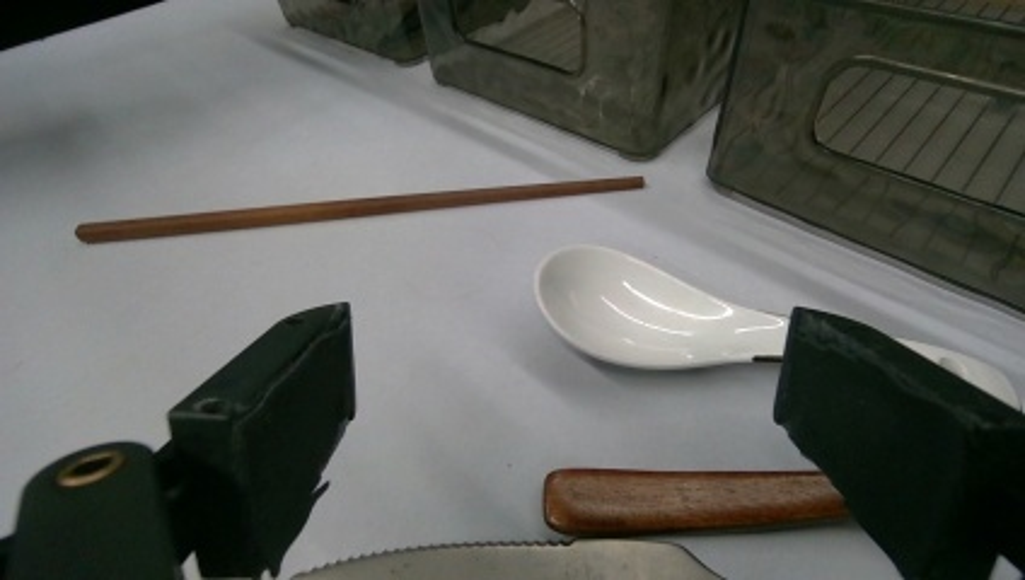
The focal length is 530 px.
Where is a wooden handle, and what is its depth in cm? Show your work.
Position in the image: (690, 499)
Opposite edges: (695, 472), (695, 530)
Size in the image = 530 - 472 = 58 px
Real size ≈ 1.3 cm
Distance = focal length * real size / size in the image = 530 * 1.3 / 58 = 11.9 cm
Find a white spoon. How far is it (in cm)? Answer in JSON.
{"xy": [641, 312], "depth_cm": 16.6}
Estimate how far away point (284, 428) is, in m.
0.07
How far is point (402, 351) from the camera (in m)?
0.18
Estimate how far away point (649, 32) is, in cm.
19.3
